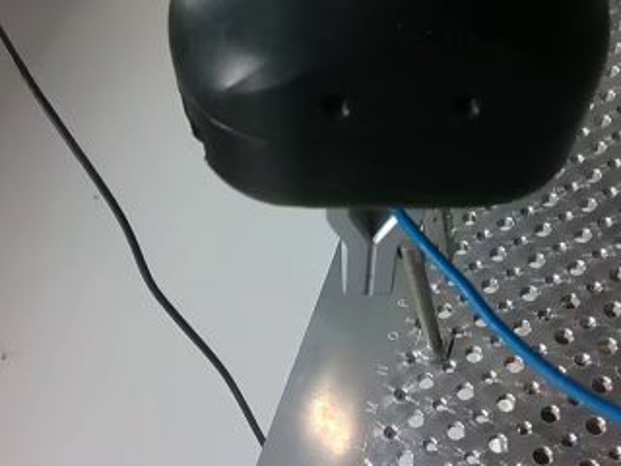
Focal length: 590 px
**Question:** What's the camera depth reading for the thin post at pixel (424, 311)?
1. 25.9 centimetres
2. 55.8 centimetres
**Answer:** 1

**Question:** From where this photo was taken, how far away is the point at (476, 315)?
1. 62.9 centimetres
2. 31.2 centimetres
3. 15.4 centimetres
**Answer:** 2

**Question:** The point at (606, 292) is how far from the camera?
1. 29.8 centimetres
2. 3.7 centimetres
3. 7.4 centimetres
4. 14.9 centimetres
**Answer:** 1

**Question:** What's the depth of the point at (132, 133) in this frame?
1. 294.9 centimetres
2. 199.7 centimetres
3. 91.6 centimetres
4. 135.3 centimetres
**Answer:** 4

**Question:** For this image, is the camera closer to the point at (123, 334) or not, when compared with the point at (491, 379)?
1. Yes
2. No
**Answer:** 2

**Question:** How far is it from the point at (476, 315) over to the point at (132, 133)?
1. 118.1 centimetres
2. 41.6 centimetres
3. 199.0 centimetres
4. 70.1 centimetres
**Answer:** 1

**Question:** Depth estimate for the point at (517, 412), please.
1. 28.0 centimetres
2. 9.9 centimetres
3. 16.6 centimetres
**Answer:** 1

**Question:** Tell me the distance from the viewpoint to the point at (524, 424).
1. 110.3 centimetres
2. 27.8 centimetres
3. 55.3 centimetres
**Answer:** 2

